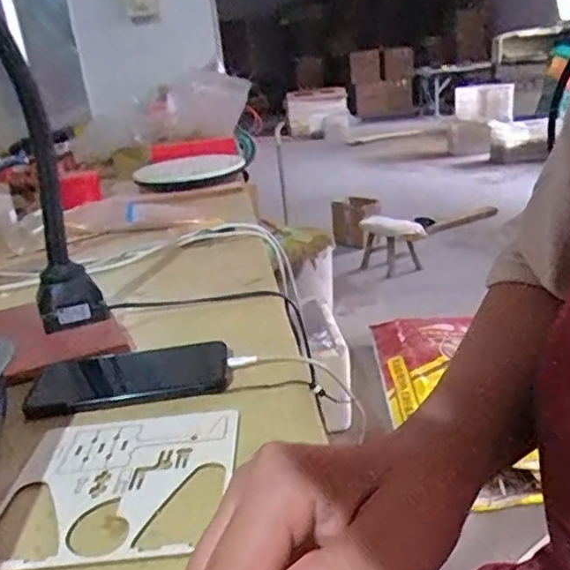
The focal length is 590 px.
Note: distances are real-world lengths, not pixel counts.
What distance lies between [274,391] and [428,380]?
4.389 ft

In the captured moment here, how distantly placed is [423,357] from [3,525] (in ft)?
5.35

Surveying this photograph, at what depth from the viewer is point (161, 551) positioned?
0.31 meters

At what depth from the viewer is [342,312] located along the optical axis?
102.83 inches

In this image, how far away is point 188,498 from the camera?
1.141 feet

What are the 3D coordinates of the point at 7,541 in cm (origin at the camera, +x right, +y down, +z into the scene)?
(-15.9, 14.7, 33.1)

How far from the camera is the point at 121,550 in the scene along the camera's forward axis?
312 millimetres

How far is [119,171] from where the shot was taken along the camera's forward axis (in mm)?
1464

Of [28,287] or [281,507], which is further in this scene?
[28,287]

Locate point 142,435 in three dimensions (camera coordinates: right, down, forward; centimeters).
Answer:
(-10.2, 10.8, 42.0)

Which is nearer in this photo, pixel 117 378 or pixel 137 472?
pixel 137 472

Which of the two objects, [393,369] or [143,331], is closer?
[143,331]

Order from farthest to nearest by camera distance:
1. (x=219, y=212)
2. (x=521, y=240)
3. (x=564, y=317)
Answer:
(x=219, y=212) > (x=521, y=240) > (x=564, y=317)

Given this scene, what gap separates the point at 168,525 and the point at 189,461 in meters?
0.06

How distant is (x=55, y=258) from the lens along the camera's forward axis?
614 mm

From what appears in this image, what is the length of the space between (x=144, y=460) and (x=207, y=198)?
902 mm

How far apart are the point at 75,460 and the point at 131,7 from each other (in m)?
2.00

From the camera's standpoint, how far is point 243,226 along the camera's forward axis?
0.94 metres

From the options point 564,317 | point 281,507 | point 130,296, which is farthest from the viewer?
point 130,296

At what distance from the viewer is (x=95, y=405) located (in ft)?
1.53

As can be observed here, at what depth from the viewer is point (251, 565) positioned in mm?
181

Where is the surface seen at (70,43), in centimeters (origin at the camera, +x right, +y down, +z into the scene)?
(-71.3, -79.7, 205.8)

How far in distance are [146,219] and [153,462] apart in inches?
29.39
